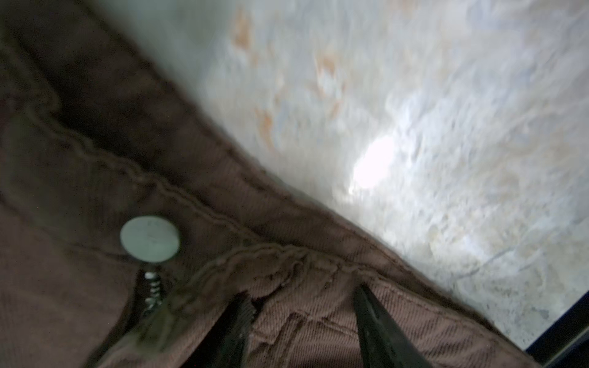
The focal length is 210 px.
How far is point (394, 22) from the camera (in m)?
0.07
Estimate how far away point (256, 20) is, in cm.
6.3
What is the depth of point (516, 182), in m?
0.09
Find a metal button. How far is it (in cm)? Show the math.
Position in the image: (149, 238)
Endpoints: (120, 242), (179, 237)
Size in the image = sqrt((179 - 120)^2 + (242 - 237)^2) = 59 px
True size: about 2.2 cm
Depth = focal length * true size / size in the image = 210 * 2.2 / 59 = 7.8 cm
